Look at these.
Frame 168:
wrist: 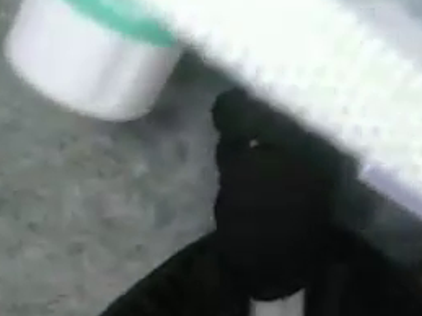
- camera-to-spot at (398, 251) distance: 11.8 cm
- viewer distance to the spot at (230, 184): 10.9 cm
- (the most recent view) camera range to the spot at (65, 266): 13.2 cm
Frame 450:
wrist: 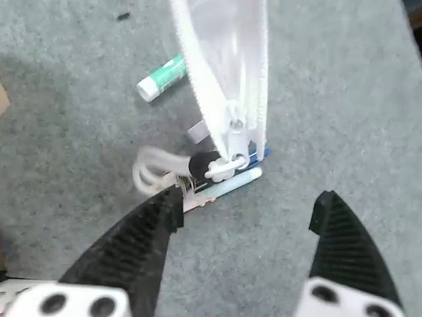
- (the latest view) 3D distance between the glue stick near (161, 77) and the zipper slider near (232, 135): 16.5 cm
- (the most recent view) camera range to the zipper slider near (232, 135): 13.8 cm
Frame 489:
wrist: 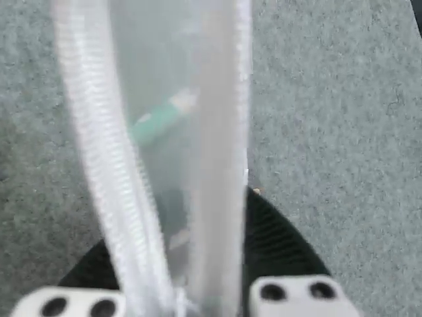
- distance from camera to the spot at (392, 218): 33.9 cm
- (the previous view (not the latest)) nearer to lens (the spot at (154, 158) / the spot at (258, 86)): the spot at (258, 86)
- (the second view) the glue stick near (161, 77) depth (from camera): 28.1 cm
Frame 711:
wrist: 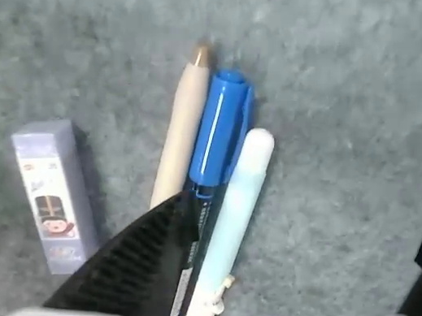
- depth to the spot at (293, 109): 13.0 cm
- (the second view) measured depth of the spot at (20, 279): 24.1 cm
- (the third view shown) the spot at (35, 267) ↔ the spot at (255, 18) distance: 27.8 cm
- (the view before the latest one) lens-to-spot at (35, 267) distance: 20.9 cm
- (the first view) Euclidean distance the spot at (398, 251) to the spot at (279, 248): 2.0 cm
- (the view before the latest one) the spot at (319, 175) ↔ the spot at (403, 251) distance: 14.8 cm
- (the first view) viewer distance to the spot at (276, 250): 11.5 cm
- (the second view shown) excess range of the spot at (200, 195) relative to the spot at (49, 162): 4.6 cm
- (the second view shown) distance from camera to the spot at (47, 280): 24.8 cm
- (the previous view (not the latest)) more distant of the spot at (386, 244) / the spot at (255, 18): the spot at (386, 244)
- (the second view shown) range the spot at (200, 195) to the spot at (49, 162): 14.1 cm
